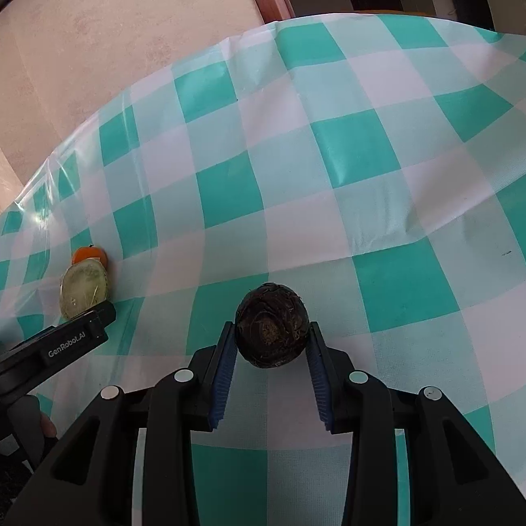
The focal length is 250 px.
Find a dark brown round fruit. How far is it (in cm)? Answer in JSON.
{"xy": [272, 331], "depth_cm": 10.8}
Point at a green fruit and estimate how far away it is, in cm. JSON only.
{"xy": [83, 293], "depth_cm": 18.6}
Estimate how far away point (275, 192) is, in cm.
19.3
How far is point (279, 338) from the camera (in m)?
0.11
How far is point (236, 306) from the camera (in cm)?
16.1
